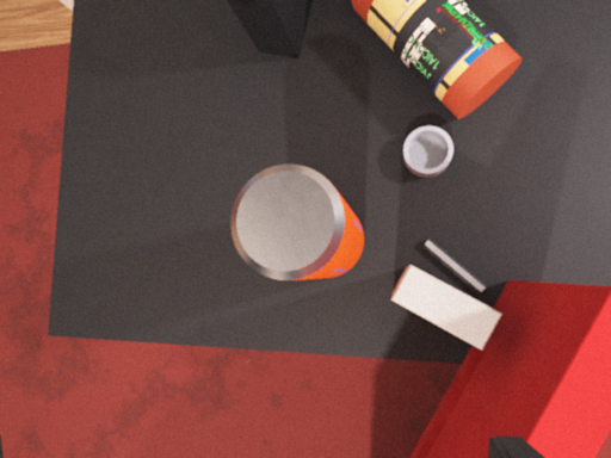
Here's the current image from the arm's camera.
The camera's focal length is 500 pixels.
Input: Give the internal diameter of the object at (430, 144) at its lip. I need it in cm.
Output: 2.6 cm
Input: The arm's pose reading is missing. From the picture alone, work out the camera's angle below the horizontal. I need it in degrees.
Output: 78 deg
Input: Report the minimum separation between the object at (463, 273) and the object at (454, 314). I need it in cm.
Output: 0.7 cm
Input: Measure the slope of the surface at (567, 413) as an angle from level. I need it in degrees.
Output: 0 deg
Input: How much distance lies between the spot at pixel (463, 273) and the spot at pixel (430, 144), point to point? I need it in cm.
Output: 9.0 cm
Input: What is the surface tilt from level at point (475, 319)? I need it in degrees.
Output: 0 deg
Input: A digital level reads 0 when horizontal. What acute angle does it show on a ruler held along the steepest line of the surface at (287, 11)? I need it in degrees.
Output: 90 deg
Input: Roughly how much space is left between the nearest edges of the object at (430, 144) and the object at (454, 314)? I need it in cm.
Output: 6.3 cm
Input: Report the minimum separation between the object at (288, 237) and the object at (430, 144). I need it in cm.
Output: 4.9 cm
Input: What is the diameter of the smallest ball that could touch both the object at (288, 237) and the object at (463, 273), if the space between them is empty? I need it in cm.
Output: 4.0 cm
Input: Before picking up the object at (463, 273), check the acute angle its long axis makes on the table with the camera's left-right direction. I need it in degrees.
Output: 42 deg
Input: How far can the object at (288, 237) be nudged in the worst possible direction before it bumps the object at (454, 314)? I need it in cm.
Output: 3.1 cm
